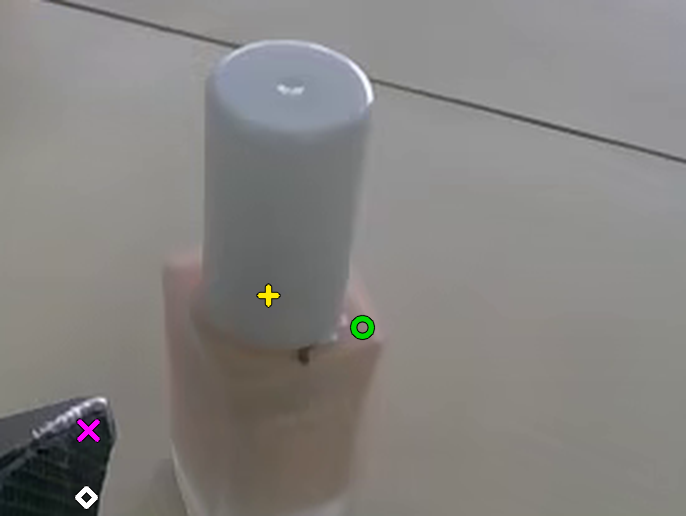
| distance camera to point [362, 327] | 175 mm |
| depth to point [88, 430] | 96 mm |
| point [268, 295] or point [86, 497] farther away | Point [268, 295] |
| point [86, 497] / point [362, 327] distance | 87 mm |
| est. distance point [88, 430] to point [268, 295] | 66 mm |
